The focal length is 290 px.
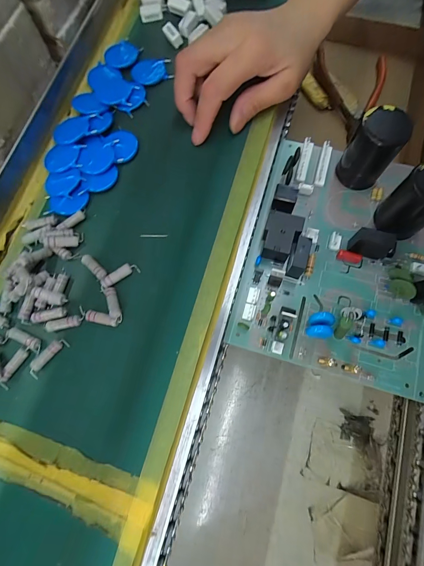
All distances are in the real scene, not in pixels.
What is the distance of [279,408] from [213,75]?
0.298 m

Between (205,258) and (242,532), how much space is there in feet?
0.831

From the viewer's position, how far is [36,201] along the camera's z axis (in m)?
0.250

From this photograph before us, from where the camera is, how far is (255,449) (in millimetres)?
284

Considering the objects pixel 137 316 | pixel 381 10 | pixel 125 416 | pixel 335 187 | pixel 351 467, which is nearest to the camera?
pixel 125 416

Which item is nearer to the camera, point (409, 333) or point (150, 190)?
point (409, 333)

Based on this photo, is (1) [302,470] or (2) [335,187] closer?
(2) [335,187]

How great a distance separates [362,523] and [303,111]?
1.532ft

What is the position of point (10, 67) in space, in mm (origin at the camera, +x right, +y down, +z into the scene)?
(-216, -231, 312)

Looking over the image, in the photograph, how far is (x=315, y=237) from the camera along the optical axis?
0.227 m

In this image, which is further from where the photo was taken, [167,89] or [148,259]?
[167,89]

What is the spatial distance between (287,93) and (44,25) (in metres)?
0.327

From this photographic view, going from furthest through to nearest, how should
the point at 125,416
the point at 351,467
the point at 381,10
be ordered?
1. the point at 381,10
2. the point at 351,467
3. the point at 125,416

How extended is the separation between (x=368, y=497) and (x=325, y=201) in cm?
27.0

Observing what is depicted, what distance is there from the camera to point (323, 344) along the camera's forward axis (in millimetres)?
210

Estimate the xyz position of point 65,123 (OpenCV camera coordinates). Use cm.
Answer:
(-13.3, -14.5, 26.4)

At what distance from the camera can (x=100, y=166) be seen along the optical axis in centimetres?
25.0

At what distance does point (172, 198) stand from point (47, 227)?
4.11 inches

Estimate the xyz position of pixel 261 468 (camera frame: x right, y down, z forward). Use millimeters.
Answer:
(48, 178, 279)

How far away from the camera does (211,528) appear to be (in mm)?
269

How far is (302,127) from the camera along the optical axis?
39.7 centimetres

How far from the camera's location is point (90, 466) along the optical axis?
0.186 metres

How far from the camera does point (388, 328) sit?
21.2cm
